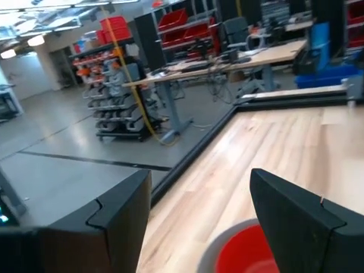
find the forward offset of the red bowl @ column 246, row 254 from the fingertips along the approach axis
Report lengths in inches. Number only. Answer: 4.4
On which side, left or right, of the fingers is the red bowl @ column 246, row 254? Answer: right
